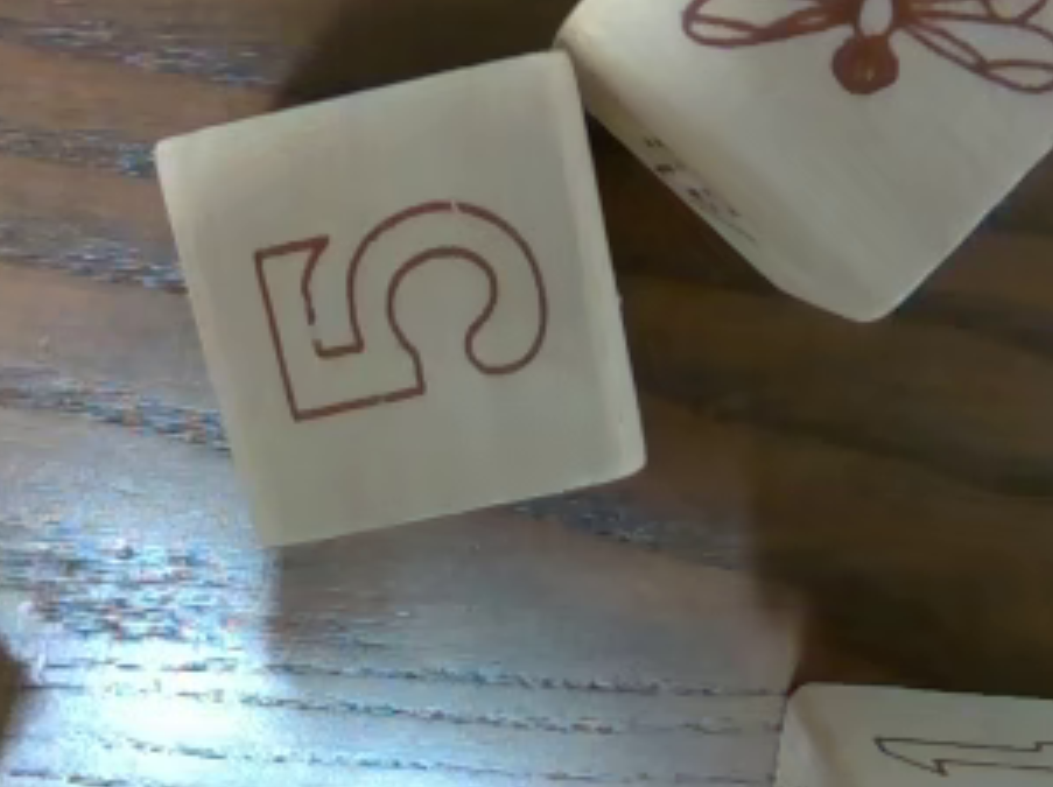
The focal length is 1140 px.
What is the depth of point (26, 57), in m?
0.105
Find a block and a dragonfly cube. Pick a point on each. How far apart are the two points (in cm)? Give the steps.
Block: pixel (386, 211), depth ≈ 7.7 cm
Dragonfly cube: pixel (977, 778), depth ≈ 10.0 cm
Gap in the image plane ≈ 6.8 cm
Depth gap = 10.0 - 7.7 = 2.3 cm
Straight-line distance = √(gap in the image plane² + depth gap²) = √(6.8² + 2.3²) = 7.2 cm
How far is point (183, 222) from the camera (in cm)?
7.8
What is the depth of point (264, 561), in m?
0.115
